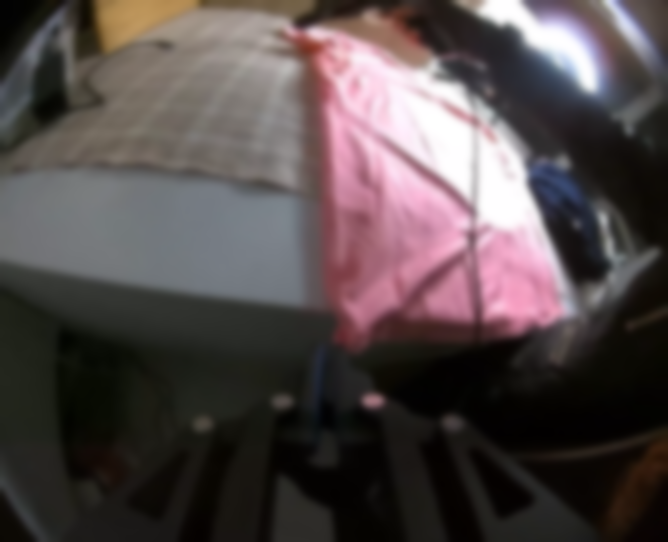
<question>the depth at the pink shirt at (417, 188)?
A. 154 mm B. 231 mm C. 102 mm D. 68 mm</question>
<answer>B. 231 mm</answer>
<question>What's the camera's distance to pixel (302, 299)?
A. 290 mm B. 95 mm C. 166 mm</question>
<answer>C. 166 mm</answer>
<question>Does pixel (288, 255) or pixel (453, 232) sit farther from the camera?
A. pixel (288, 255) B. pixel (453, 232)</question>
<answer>B. pixel (453, 232)</answer>
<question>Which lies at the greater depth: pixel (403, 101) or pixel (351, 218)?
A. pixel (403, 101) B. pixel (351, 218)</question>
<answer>A. pixel (403, 101)</answer>
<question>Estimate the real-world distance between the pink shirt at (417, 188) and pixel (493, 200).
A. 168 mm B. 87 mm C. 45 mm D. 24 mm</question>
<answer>A. 168 mm</answer>
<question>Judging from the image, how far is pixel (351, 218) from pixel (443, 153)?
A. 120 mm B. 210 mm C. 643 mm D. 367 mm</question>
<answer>B. 210 mm</answer>
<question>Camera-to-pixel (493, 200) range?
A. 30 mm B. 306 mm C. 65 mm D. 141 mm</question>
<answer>B. 306 mm</answer>
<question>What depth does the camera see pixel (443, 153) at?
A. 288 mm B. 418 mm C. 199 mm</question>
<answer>A. 288 mm</answer>
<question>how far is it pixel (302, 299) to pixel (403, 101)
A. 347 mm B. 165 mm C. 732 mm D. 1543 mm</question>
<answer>A. 347 mm</answer>
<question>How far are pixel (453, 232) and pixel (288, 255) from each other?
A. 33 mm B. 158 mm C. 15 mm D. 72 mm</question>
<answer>B. 158 mm</answer>
